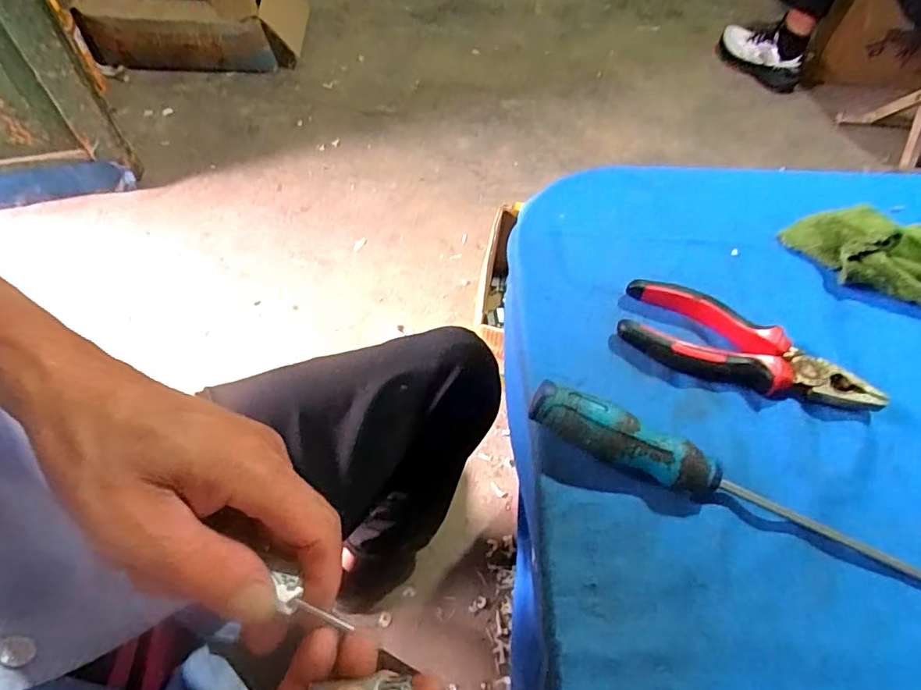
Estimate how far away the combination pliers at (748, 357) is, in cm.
34.7
